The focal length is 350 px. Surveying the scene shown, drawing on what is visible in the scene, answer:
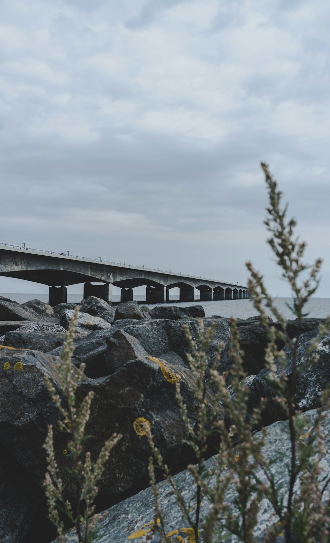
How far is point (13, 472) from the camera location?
4.60 metres

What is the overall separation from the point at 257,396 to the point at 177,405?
157 cm

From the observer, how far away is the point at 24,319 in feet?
53.2

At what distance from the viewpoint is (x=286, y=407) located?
167 cm

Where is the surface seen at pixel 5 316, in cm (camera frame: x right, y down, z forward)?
(-726, 205, 1616)

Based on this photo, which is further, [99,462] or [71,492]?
[71,492]

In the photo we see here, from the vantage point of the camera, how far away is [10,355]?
473 centimetres

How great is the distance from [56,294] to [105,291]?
7.96 meters

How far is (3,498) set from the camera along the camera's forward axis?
4.38 m

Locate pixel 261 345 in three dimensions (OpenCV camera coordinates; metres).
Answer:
(2.26, 1.73, 8.34)

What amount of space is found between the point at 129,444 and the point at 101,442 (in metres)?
0.33

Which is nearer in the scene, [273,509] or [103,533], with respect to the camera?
[273,509]

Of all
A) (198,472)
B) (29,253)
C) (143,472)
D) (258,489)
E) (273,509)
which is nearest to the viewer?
(258,489)

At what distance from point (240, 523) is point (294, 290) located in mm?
1910

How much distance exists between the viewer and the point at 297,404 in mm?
4637

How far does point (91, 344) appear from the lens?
23.8 feet

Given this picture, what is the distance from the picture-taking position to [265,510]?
7.97ft

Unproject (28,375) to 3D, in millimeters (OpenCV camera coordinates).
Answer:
(-1687, 1282, 4398)

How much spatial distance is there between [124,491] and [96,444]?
1.93 feet

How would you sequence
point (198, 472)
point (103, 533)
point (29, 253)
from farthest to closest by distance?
point (29, 253)
point (103, 533)
point (198, 472)

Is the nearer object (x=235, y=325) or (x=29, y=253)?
(x=235, y=325)

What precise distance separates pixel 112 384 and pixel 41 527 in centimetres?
197

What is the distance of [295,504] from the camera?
163 centimetres
